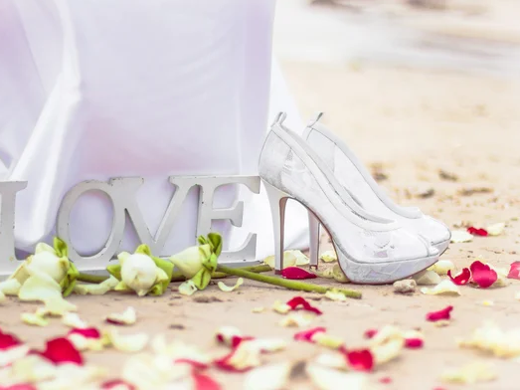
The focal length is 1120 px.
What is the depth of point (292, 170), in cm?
130.8
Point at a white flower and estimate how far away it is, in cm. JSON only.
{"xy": [139, 273], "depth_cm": 119.8}
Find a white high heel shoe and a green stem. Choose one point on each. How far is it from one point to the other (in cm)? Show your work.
White high heel shoe: pixel (336, 214), depth ≈ 130.1 cm
Green stem: pixel (175, 277), depth ≈ 129.0 cm
Gap across the image ≈ 20.0 cm
Depth gap = 130.1 − 129.0 = 1.1 cm
Distance = √(gap across the image² + depth gap²) = √(20.0² + 1.1²) = 20.0 cm
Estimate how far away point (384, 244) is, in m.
1.283
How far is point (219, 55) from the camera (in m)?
1.337
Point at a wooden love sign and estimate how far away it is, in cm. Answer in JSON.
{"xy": [125, 206], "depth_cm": 132.7}
